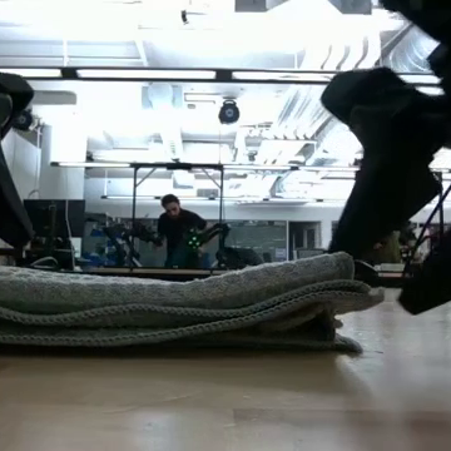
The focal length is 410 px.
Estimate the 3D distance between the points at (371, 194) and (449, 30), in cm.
7.3
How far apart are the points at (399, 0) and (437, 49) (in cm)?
3.9
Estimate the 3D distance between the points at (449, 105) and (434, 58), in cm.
2.2
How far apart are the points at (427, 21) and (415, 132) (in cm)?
5.1
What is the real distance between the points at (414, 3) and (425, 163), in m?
0.077
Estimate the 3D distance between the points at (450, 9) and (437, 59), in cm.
3.2
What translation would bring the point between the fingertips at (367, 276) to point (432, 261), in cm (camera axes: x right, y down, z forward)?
1.3, -0.9, -2.6
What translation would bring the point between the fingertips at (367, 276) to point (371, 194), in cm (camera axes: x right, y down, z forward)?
0.9, -3.6, 1.7
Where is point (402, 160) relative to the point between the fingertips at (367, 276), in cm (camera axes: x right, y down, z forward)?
2.6, -5.3, 2.2
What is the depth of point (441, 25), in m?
0.165
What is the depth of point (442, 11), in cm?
15.6
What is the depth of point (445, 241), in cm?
14.9
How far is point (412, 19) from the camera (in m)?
0.169
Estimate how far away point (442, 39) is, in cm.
17.5
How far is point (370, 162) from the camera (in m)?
0.198
